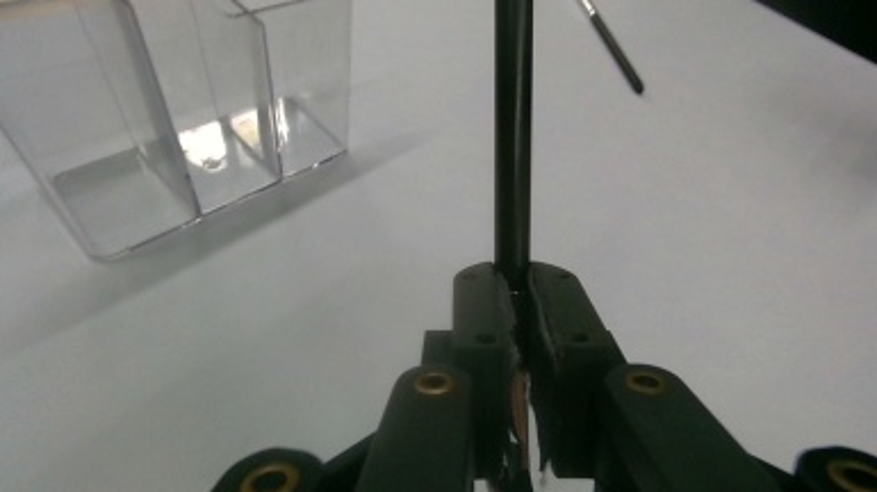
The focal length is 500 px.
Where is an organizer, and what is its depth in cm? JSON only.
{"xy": [167, 101], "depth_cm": 17.1}
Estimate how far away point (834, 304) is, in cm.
26.9
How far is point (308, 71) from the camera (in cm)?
20.7
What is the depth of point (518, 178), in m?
0.082
